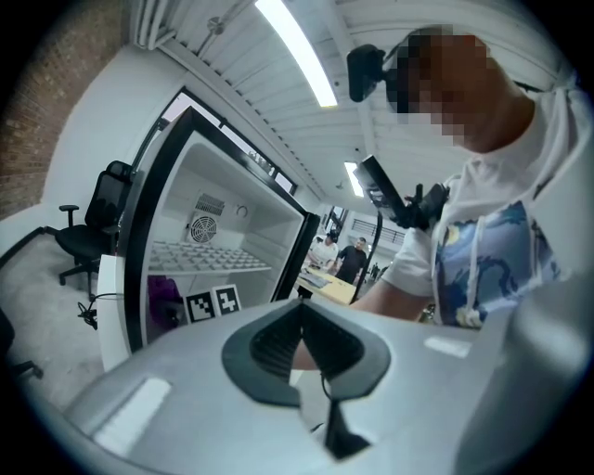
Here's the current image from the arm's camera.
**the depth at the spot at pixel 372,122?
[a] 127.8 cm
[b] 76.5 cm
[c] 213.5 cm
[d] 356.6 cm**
a

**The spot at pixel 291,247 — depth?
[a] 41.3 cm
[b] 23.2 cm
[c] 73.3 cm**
a

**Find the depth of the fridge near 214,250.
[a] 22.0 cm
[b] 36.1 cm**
b

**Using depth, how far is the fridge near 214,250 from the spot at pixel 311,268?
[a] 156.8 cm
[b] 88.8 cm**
a

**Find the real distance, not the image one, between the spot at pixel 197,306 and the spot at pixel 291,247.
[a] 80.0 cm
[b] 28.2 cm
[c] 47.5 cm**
b

